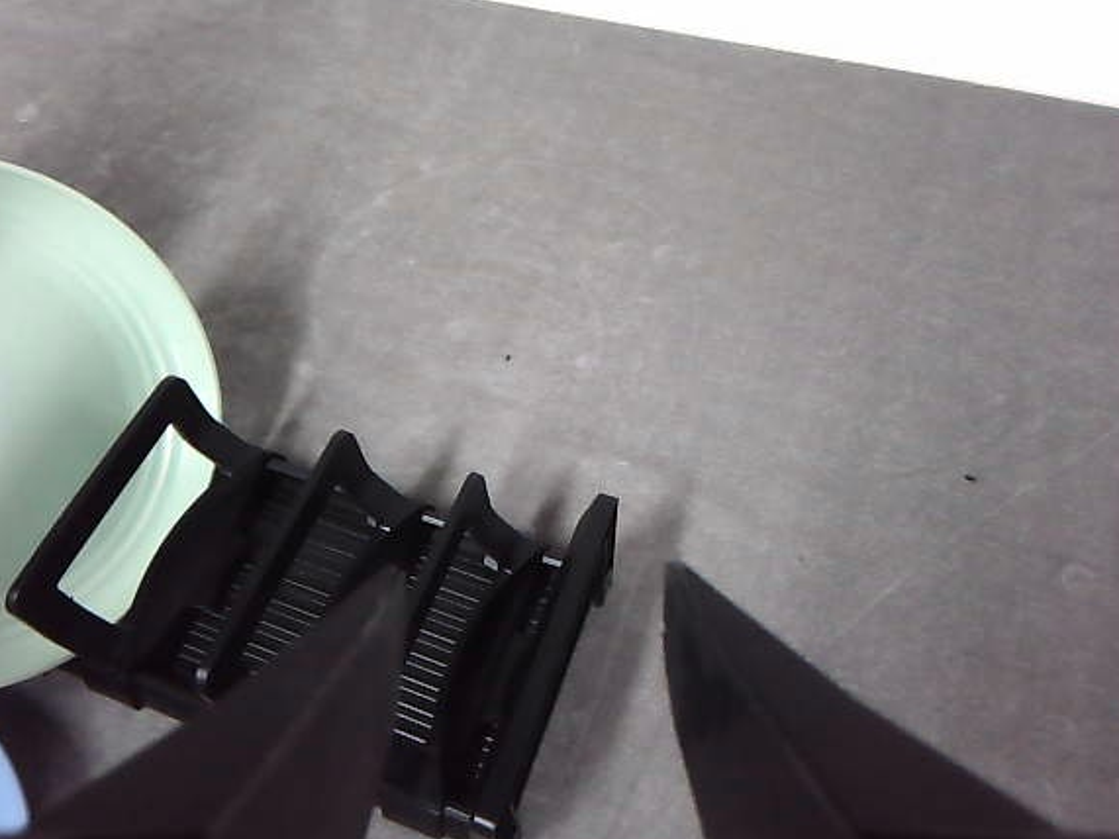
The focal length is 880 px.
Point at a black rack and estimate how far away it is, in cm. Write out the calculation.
Location: (281, 538)
Edge pixels: (70, 504), (561, 680)
Span in the image = sqrt((561 - 70)**2 + (680 - 504)**2) = 522 px
True span ~ 18.8 cm
Depth = focal length * true span / span in the image = 880 * 18.8 / 522 = 31.7 cm
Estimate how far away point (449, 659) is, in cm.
34.3
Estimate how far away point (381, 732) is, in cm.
10.8
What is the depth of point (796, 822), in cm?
7.4
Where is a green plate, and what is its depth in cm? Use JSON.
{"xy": [40, 322], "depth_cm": 36.9}
